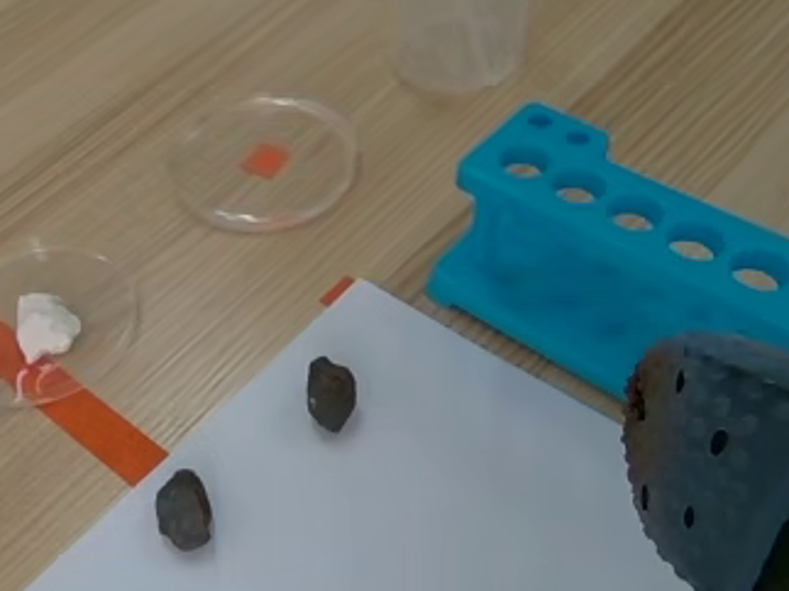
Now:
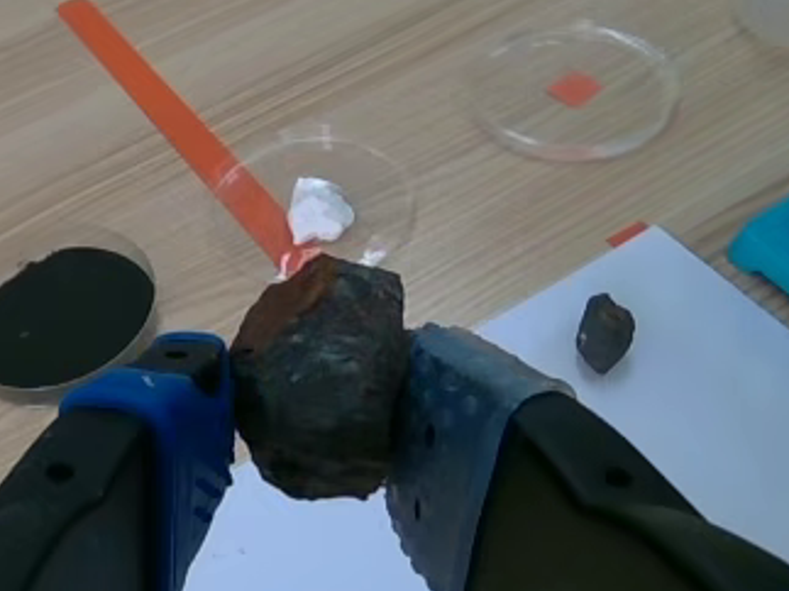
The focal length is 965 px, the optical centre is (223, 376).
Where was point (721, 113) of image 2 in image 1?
[399, 161]
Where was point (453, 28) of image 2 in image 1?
[146, 119]
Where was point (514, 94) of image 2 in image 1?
[213, 174]
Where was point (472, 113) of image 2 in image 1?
[178, 199]
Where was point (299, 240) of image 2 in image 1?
[31, 359]
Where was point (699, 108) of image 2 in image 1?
[379, 160]
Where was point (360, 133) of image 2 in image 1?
[75, 237]
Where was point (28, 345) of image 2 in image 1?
out of view
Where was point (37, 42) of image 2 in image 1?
out of view
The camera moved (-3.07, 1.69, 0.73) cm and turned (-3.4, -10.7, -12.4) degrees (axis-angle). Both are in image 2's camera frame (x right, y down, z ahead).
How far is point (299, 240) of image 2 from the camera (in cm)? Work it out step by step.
Match in image 1: (31, 359)
Lens distortion: small
With the camera's turn undone = (31, 359) rotated by (3.4, 10.7, 12.4) degrees = (226, 282)
Shift in x = 226 − 299 = -73 px
Pixels from centre = 226 − 223 = 3 px
Depth = (focal length × move right − pixels from centre × move ahead) ÷ shift = (965 × (-3.07) − 3 × 0.73) ÷ (-73) = (-2962.55 − 2.19) ÷ (-73) = -2964.74 ÷ (-73) = 40.6 cm
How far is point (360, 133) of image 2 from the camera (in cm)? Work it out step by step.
Match in image 1: (75, 237)
Lens distortion: small
With the camera's turn undone = (75, 237) rotated by (3.4, 10.7, 12.4) degrees = (294, 170)
Shift in x = 294 − 360 = -66 px
Pixels from centre = 294 − 223 = 71 px
Depth = (focal length × move right − pixels from centre × move ahead) ÷ shift = (965 × (-3.07) − 71 × 0.73) ÷ (-66) = (-2962.55 − 51.83) ÷ (-66) = -3014.38 ÷ (-66) = 45.7 cm
